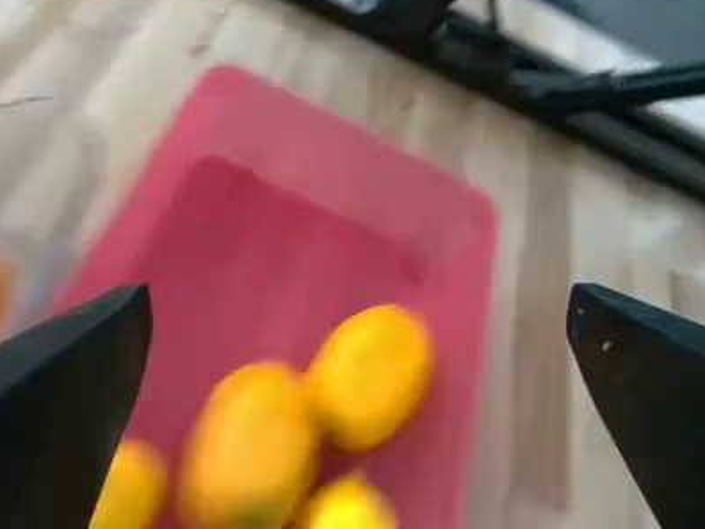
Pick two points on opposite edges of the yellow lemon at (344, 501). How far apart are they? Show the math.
Actual size ~ 3.6 cm
Edge pixels: (310, 501), (387, 501)
Size in pixels = 387 - 310 = 77 px
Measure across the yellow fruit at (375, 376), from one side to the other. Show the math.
Actual size ~ 5.5 cm
Edge pixels: (332, 333), (412, 414)
Size in pixels = sqrt((412 - 332)**2 + (414 - 333)**2) = 114 px
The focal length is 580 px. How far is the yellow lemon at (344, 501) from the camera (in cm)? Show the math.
Distance from the camera = focal length * actual size / size in pixels = 580 * 3.6 / 77 = 27.1 cm
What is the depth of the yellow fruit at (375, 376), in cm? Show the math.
Distance from the camera = focal length * actual size / size in pixels = 580 * 5.5 / 114 = 28.0 cm
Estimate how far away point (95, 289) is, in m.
0.286
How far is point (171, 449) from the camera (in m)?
0.271
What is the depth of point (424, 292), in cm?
36.5
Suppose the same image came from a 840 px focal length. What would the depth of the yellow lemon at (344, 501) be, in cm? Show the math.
Distance from the camera = focal length * actual size / size in pixels = 840 * 3.6 / 77 = 39.3 cm
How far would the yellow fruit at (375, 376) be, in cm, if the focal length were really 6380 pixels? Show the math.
Distance from the camera = focal length * actual size / size in pixels = 6380 * 5.5 / 114 = 307.8 cm
